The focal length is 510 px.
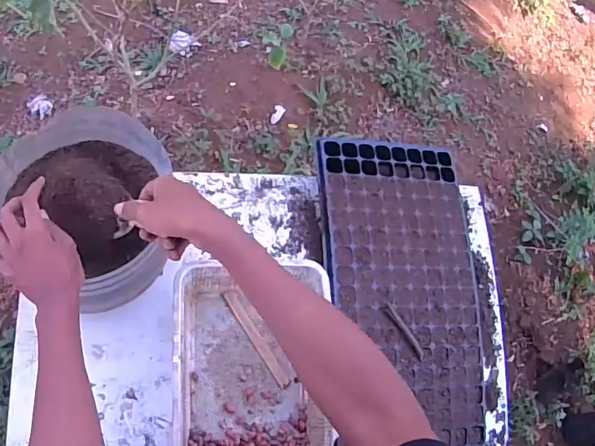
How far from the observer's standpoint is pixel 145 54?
5.827 feet

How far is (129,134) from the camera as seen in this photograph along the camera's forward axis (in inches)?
24.75

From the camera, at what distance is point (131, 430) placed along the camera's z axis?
2.186 feet

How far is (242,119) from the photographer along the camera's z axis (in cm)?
167.2

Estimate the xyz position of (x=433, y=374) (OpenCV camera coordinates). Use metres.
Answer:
(0.224, 0.225, 0.760)

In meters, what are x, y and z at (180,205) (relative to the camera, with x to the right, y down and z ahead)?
(-0.116, -0.018, 0.498)

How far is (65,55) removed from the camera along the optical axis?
175.4 cm

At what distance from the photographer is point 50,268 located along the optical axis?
498 mm

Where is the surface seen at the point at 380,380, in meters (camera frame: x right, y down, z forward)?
(0.072, 0.121, 0.392)

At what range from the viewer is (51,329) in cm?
46.2

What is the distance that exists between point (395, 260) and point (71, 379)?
54.6 centimetres

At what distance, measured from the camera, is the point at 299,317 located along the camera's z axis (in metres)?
0.43

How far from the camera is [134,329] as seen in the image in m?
0.73
